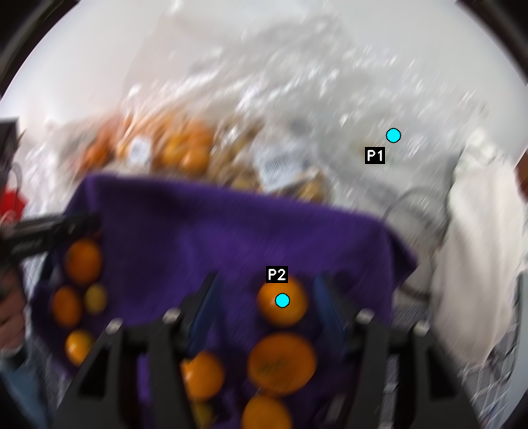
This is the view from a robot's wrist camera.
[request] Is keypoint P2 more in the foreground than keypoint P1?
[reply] Yep.
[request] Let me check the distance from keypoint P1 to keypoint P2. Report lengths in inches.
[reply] 7.5 inches.
